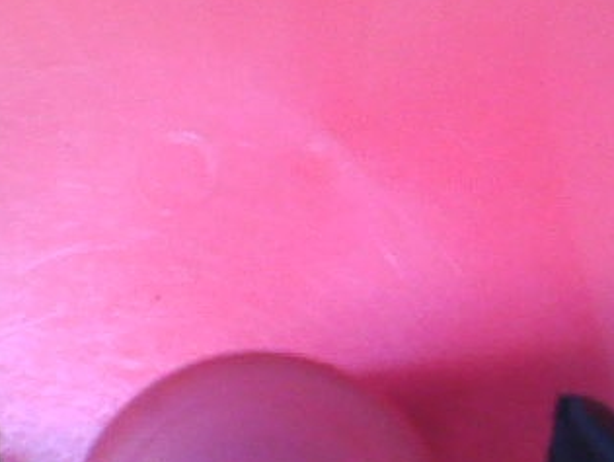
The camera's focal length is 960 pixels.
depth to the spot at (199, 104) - 7.2 inches
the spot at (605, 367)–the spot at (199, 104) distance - 3.4 inches
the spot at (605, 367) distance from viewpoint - 6.7 inches
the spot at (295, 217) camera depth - 7.0 inches
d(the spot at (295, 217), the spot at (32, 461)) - 2.5 inches
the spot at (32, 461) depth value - 6.5 inches
